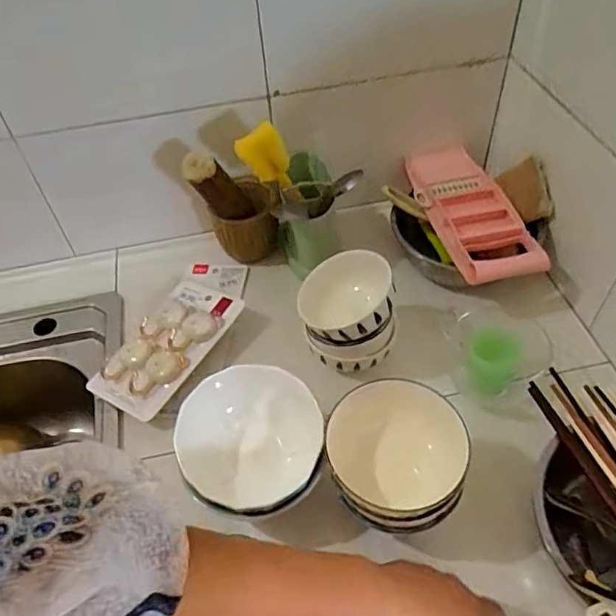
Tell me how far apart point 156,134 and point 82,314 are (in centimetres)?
26.9

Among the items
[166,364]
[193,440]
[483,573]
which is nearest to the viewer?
[483,573]

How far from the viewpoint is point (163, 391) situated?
0.634m

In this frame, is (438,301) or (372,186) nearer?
(438,301)

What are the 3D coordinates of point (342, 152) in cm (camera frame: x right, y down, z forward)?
(5.0, -22.7, 80.3)

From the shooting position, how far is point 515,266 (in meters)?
0.654

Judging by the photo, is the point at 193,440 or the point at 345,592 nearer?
the point at 345,592

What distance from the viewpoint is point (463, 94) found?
765 millimetres

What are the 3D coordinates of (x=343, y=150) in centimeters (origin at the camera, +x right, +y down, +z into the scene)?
(5.2, -22.9, 80.1)

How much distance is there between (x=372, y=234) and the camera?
0.885 meters

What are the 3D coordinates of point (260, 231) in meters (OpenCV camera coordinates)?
(-0.066, -0.107, 0.765)

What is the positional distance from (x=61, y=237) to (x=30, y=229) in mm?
42

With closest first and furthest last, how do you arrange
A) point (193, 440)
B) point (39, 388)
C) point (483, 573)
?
point (483, 573) → point (193, 440) → point (39, 388)

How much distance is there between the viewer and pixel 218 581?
0.323 metres

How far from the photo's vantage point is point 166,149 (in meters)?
0.731

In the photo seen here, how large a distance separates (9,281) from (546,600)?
81.5 centimetres

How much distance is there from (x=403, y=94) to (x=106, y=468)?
2.016 ft

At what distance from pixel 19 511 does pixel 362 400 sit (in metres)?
0.307

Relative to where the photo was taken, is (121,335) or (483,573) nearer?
(483,573)

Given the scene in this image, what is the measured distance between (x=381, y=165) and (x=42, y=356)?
0.558 meters

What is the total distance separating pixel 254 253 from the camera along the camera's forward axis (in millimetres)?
813

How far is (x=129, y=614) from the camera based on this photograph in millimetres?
285

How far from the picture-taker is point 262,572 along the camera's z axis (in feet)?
1.094
